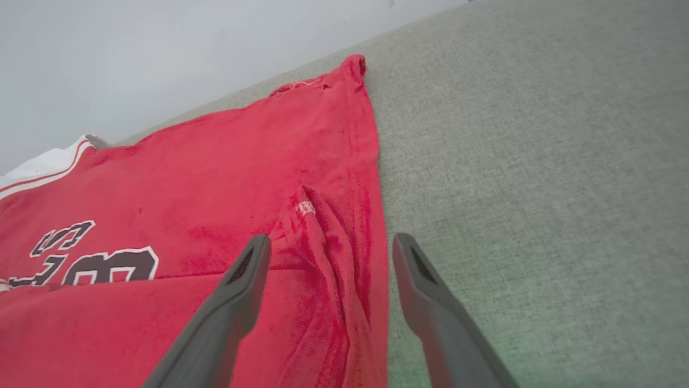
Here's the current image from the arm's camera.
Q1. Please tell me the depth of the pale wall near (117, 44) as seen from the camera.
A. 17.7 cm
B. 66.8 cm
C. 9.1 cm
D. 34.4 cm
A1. D.

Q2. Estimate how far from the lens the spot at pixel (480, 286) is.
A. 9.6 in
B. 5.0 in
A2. B.

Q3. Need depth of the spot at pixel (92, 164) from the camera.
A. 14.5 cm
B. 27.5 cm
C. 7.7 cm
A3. B.

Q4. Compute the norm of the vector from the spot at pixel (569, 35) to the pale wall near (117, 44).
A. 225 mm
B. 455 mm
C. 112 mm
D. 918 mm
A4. B.

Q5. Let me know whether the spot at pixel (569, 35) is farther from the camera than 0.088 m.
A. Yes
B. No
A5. A.

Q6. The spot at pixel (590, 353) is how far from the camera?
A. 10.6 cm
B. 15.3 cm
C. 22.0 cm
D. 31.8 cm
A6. A.

